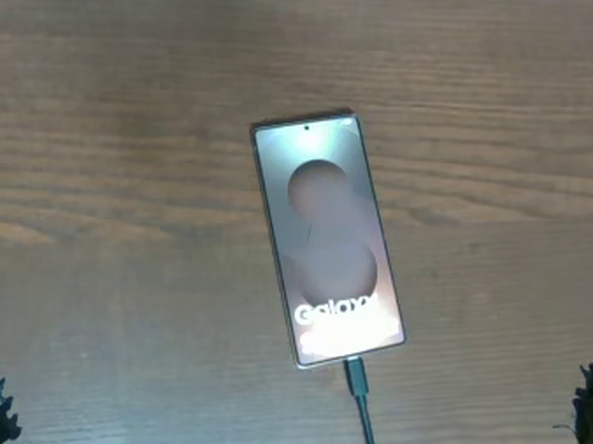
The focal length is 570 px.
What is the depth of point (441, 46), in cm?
43.8
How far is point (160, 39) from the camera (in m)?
0.397
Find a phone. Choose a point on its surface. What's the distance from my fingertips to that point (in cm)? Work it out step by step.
Where the fingertips would meet: pixel (270, 400), depth ~ 9.5 cm
Phone: pixel (313, 165), depth ~ 39.1 cm
Forward = object depth - fingertip depth = 39.1 - 9.5 = 29.6 cm
Right of the fingertips ~ 2.6 cm
Down from the fingertips ~ -5.6 cm
Straight-line distance = sqrt(forward**2 + right**2 + down**2) = sqrt(29.6**2 + 2.6**2 + (-5.6)**2) = 30.2 cm
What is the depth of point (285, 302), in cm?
37.6
